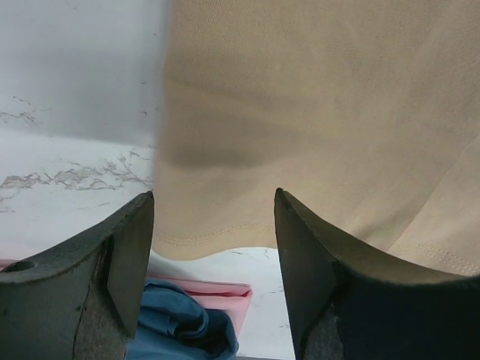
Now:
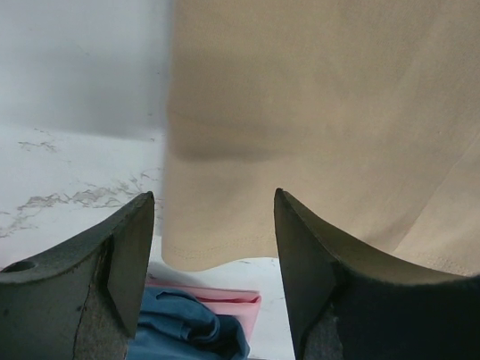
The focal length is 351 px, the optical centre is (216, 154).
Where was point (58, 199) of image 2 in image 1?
[38, 179]
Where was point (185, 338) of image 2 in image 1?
[171, 333]
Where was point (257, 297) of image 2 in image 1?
[248, 290]
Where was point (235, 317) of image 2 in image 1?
[225, 312]
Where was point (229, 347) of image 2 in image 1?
[218, 344]
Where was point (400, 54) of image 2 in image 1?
[419, 21]
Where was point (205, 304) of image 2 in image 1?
[194, 297]
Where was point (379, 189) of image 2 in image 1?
[384, 174]
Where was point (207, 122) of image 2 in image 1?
[206, 94]
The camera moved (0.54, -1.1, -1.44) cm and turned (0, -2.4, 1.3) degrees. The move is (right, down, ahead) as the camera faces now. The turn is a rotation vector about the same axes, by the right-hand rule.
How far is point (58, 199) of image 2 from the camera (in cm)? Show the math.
Match in image 1: (38, 179)
Lens distortion: small
Corrected for the turn = (38, 179) rotated by (0, 2.4, -1.3) degrees = (57, 182)
Shift in y = 182 - 199 = -17 px
Pixels from centre = 182 - 154 = 28 px
Depth = (focal length * move down - pixels from centre * move ahead) / shift = (351 * (-1.1) - 28 * (-1.44)) / (-17) = (-386.1 - (-40.32)) / (-17) = -345.78 / (-17) = 20.3 cm
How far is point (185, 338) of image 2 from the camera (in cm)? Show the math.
Match in image 1: (171, 333)
Lens distortion: small
Corrected for the turn = (171, 333) rotated by (0, 2.4, -1.3) degrees = (190, 333)
Shift in x = 190 - 185 = 5 px, too small to triangulate
Estimated depth ≈ 26.3 cm
